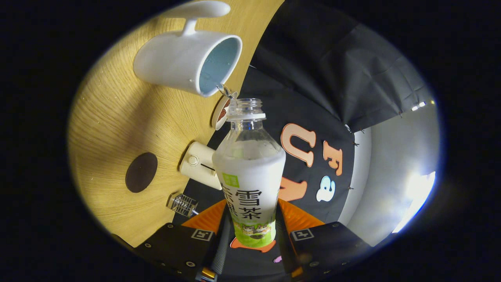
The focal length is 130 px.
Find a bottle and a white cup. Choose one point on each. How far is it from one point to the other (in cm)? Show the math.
Bottle: pixel (249, 155), depth ≈ 8.2 cm
White cup: pixel (199, 71), depth ≈ 5.8 cm
Gap in the image plane ≈ 6.5 cm
Depth gap = 8.2 − 5.8 = 2.4 cm
Straight-line distance = √(gap in the image plane² + depth gap²) = √(6.5² + 2.4²) = 6.9 cm
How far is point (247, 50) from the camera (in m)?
0.378
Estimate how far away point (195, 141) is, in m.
0.400
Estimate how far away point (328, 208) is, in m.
0.793
